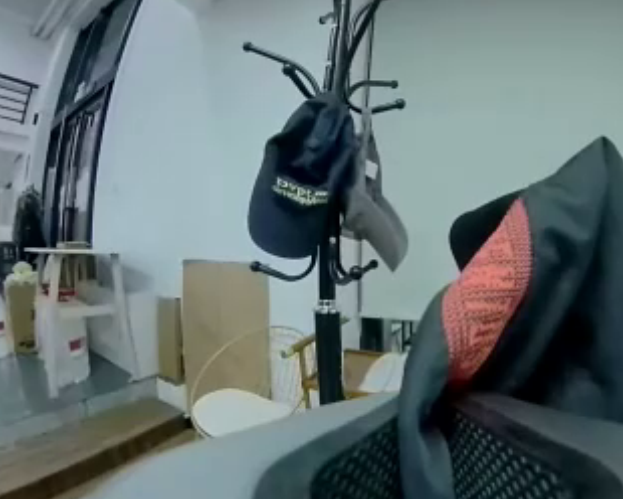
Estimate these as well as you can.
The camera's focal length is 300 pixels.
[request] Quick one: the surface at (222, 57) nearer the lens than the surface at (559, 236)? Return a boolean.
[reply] False
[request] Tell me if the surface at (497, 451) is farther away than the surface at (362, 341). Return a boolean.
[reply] False
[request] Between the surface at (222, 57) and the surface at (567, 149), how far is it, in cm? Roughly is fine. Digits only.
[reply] 200
